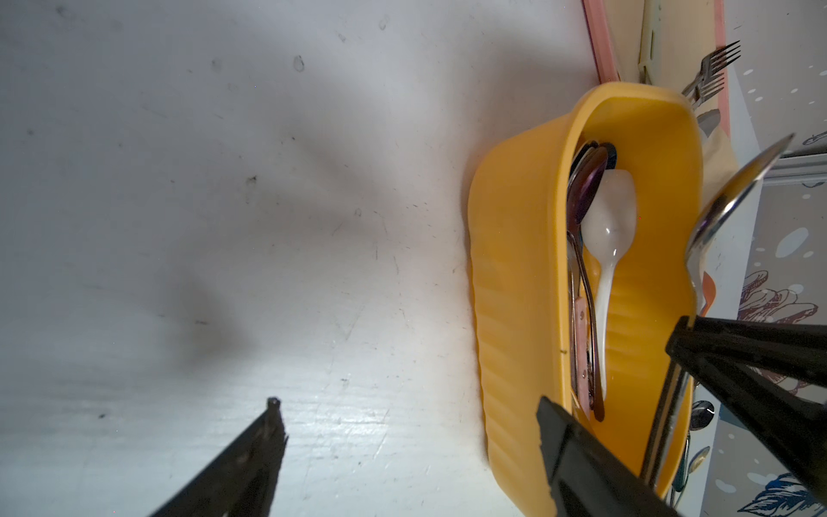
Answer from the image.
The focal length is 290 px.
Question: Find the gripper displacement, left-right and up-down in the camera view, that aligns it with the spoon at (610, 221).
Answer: 14.4 cm to the right; 1.2 cm up

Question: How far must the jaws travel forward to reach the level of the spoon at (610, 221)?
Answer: ~13.4 cm

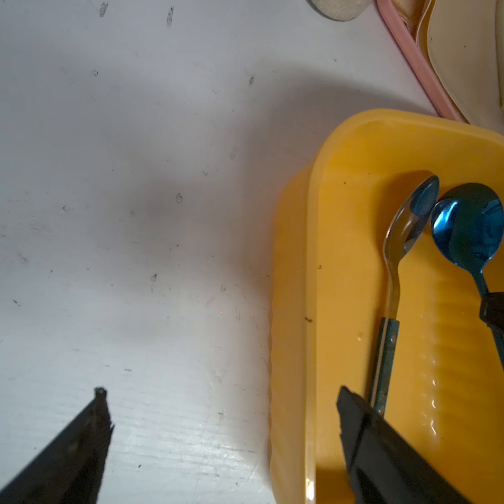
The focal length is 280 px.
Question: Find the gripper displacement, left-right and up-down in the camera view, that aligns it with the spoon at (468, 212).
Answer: 15.9 cm to the right; 2.4 cm up

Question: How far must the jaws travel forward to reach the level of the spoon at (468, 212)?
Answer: ~10.9 cm

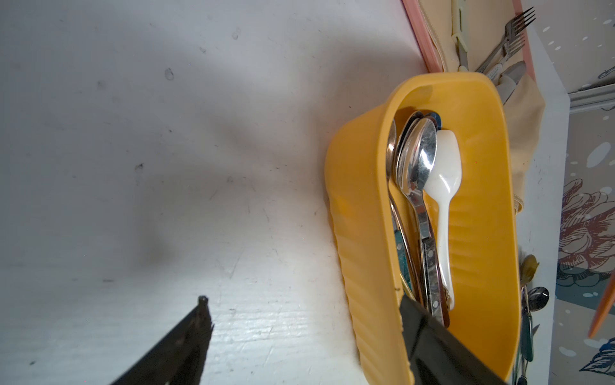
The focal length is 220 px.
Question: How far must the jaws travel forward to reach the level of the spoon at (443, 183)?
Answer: ~12.3 cm

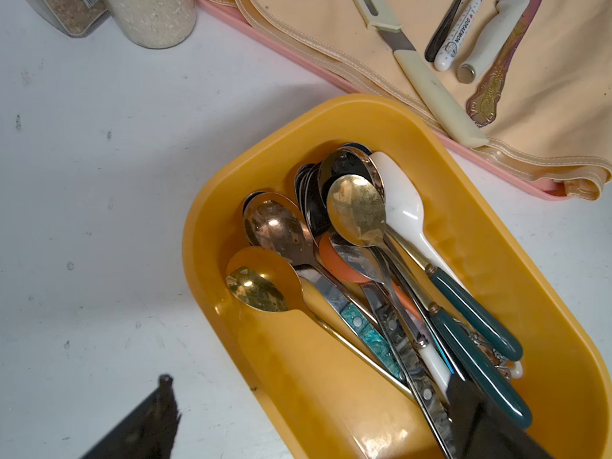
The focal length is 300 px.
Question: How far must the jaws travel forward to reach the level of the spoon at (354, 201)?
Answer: ~12.5 cm

